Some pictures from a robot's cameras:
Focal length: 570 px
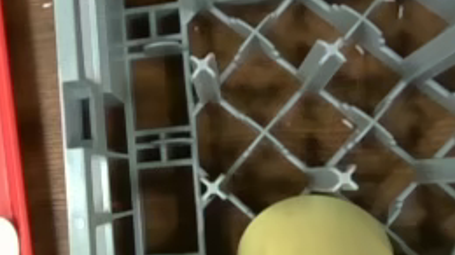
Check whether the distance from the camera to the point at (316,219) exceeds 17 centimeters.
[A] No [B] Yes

[B]

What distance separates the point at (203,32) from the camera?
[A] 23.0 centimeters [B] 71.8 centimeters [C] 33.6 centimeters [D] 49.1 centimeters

[C]

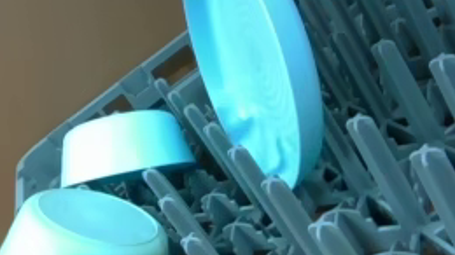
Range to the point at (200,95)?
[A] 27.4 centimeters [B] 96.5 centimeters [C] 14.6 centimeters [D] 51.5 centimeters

[D]

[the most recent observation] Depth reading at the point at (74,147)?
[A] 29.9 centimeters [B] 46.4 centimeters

[B]

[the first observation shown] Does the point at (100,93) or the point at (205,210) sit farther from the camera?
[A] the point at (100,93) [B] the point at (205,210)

[B]

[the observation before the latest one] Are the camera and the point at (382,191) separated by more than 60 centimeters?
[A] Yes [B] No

[B]

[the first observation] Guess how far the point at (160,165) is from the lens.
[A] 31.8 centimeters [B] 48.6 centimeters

[A]

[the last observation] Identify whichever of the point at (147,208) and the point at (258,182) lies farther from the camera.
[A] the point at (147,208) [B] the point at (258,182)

[A]

